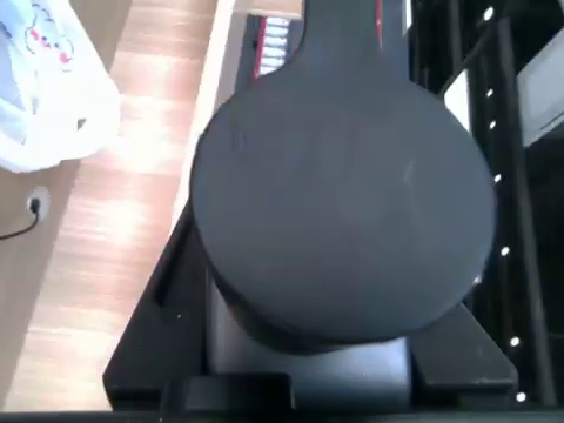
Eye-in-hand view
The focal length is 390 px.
Prompt: Estimate how far from the lens pixel (59, 39) is. I need it in centimetres. Answer in a sentence.
Response: It's roughly 46.9 cm from the lens.

Prompt: So how far away from us is pixel (156, 244) in this picture (centimetres)? Tell me briefly.
Response: About 62.5 cm.

Prompt: Tell me if pixel (147, 114) is nearer to the camera than 50 cm.
Response: no

Prompt: Which one is less deep in the scene, pixel (226, 25) or pixel (190, 22)? Tell me briefly.
Response: pixel (226, 25)

Prompt: I'd like to know the distance between pixel (108, 149) and pixel (78, 199). I need it in centimetres. Tell me briefly.
Response: Looks like 10.7 cm.

Prompt: What's the camera depth reading for pixel (108, 149) (centimetres)? Tell me briefly.
Response: About 67.5 cm.

Prompt: How far away from the viewer does pixel (78, 199) sit (centimetres)? Answer in a sentence.
Response: Its depth is about 63.5 cm.

Prompt: How far does pixel (190, 22) sit from pixel (156, 244) (centimetres)? Answer in a sentence.
Response: I get 50.3 cm.

